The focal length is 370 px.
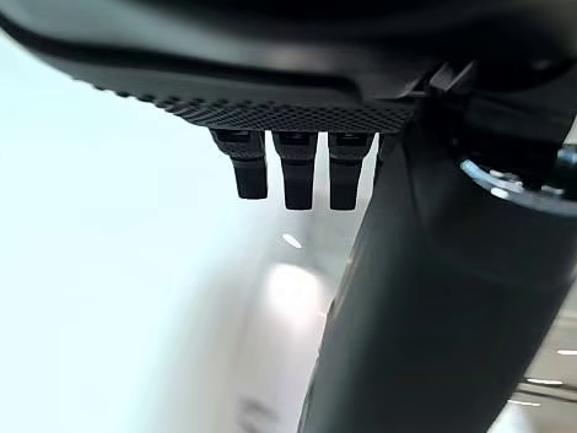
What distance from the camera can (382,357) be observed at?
79 mm

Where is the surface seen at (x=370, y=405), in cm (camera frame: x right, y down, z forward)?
(1.9, 4.4, 8.7)

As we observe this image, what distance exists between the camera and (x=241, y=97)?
0.068 metres

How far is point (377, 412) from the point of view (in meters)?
0.087

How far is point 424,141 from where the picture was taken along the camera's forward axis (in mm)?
62

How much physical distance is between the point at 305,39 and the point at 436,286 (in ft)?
0.154

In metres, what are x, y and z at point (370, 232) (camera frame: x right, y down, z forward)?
(0.017, 0.003, 0.076)

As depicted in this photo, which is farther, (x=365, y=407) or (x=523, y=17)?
(x=365, y=407)

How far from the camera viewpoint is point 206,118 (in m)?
0.086

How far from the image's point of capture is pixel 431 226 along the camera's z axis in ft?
0.202

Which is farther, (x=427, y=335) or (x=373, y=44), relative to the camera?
(x=427, y=335)

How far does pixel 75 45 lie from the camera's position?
6.1 centimetres

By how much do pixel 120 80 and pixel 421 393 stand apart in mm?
86

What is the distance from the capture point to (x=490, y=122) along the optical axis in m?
0.056

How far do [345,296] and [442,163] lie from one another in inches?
1.58

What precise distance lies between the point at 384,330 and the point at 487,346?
0.066 feet

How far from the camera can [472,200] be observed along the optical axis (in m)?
0.057

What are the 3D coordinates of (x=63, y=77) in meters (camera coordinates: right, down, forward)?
(-0.171, -0.107, 0.305)

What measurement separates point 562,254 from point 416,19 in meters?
0.045

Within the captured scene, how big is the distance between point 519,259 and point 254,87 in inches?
2.08
